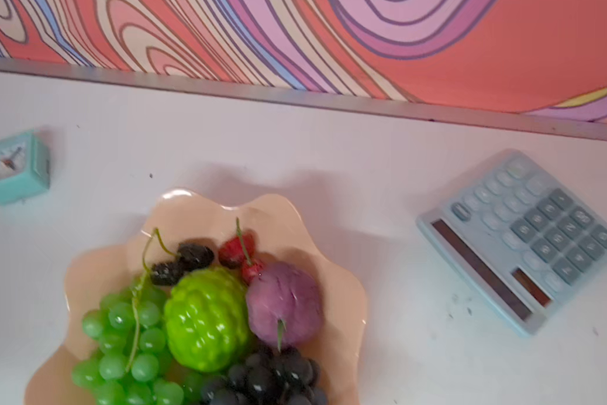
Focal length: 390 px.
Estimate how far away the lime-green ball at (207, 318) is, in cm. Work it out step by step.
True span ~ 6.0 cm
Edges: (164, 324), (246, 314)
Apparent span = sqrt((246 - 164)**2 + (324 - 314)**2) = 83 px
Depth = focal length * true span / apparent span = 390 * 6.0 / 83 = 28.2 cm
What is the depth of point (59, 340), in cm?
36.9
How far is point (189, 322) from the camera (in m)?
0.28
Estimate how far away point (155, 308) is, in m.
0.29
